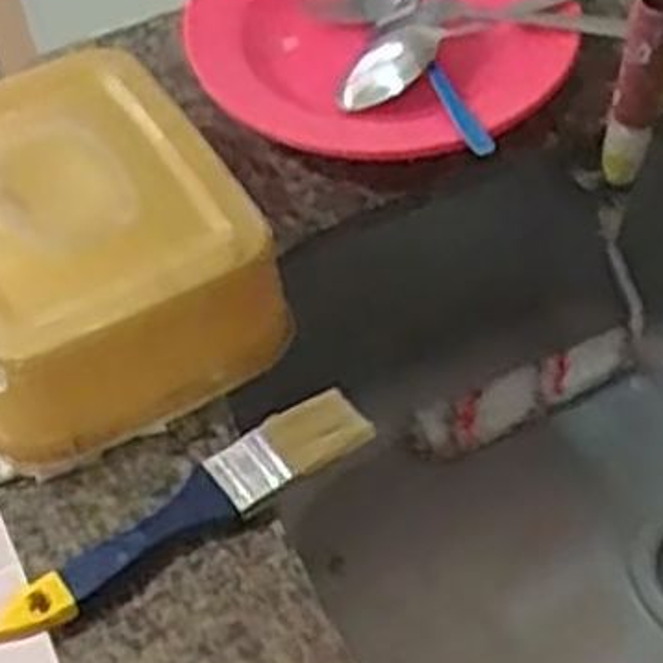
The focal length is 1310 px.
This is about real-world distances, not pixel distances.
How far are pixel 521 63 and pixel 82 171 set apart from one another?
26.4cm

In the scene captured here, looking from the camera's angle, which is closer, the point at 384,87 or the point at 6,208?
the point at 6,208

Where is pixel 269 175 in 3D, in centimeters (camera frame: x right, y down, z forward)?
(-3.4, -8.6, 71.4)

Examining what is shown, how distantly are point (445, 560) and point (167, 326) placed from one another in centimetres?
32.1

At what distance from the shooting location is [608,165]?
2.409 ft

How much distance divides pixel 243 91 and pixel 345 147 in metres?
0.099

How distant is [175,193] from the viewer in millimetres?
609

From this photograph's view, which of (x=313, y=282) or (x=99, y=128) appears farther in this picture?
(x=313, y=282)

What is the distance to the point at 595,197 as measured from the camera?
29.96 inches

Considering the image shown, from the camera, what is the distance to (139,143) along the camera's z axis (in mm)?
621

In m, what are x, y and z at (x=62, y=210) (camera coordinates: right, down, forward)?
(-0.125, -0.056, 0.607)

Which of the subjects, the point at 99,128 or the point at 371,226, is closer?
the point at 99,128

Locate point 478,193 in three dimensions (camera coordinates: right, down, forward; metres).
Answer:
(0.082, -0.077, 0.729)

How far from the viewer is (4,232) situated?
0.611 m

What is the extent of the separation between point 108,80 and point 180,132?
1.79 inches

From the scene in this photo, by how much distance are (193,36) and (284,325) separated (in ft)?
0.744

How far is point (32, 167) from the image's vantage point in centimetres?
62.2

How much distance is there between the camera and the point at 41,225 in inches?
23.92

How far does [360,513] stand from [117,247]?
297 millimetres

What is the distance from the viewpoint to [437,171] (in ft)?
2.290

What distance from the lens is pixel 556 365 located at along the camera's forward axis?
2.853ft
